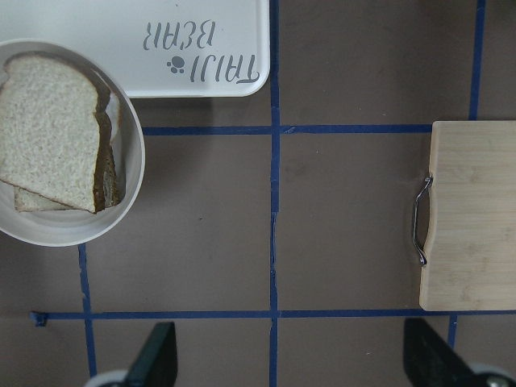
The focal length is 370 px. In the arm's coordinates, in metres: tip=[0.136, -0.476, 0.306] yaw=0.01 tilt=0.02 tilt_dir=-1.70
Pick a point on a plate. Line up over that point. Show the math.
Plate: at (68, 227)
Going straight down, the gripper lands at: (270, 211)
Offset right in the image ≈ -0.205 m
Offset up in the image ≈ 0.004 m
Image right, in the arm's axes = (cos(yaw), sin(yaw)) = (cos(0.01), sin(0.01)) = (1.000, 0.010)
Image up, in the arm's axes = (-sin(yaw), cos(yaw)) = (-0.010, 1.000)
Move = offset right × image right + offset up × image up = -0.205 × (1.000, 0.010) + 0.004 × (-0.010, 1.000) = (-0.205, 0.002) m
Target = tip + move = (0.136, -0.476) + (-0.205, 0.002) = (-0.069, -0.474) m
Distance to move = √((-0.205)² + 0.002²) = 0.205 m
Lined up before the move (within 0.02 m)? 0.205 ≥ 0.02, so no
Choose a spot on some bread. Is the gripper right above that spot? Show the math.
Bread: at (54, 120)
Going straight down, the gripper lands at: (270, 211)
Offset right in the image ≈ -0.190 m
Offset up in the image ≈ 0.107 m
Image right, in the arm's axes = (cos(yaw), sin(yaw)) = (cos(0.01), sin(0.01)) = (1.000, 0.010)
Image up, in the arm's axes = (-sin(yaw), cos(yaw)) = (-0.010, 1.000)
Move = offset right × image right + offset up × image up = -0.190 × (1.000, 0.010) + 0.107 × (-0.010, 1.000) = (-0.191, 0.105) m
Target = tip + move = (0.136, -0.476) + (-0.191, 0.105) = (-0.055, -0.371) m
Distance to move = √((-0.191)² + 0.105²) = 0.218 m
Lined up (within 0.02 m)? 0.218 ≥ 0.02, so no
